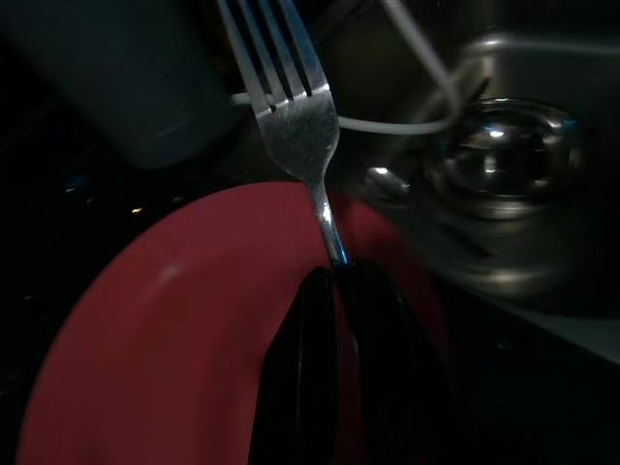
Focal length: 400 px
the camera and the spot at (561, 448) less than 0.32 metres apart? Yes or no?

yes

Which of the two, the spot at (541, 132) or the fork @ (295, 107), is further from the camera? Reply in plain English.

From the camera's viewpoint, the farther of the spot at (541, 132) and the fork @ (295, 107) is the spot at (541, 132).

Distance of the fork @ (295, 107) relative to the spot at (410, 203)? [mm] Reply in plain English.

The spot at (410, 203) and the fork @ (295, 107) are 389 millimetres apart.

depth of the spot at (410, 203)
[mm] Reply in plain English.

The spot at (410, 203) sits 484 millimetres from the camera.

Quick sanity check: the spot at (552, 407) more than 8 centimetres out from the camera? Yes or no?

yes

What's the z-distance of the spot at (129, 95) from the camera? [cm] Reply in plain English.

The estimated depth of the spot at (129, 95) from the camera is 27.2 centimetres.

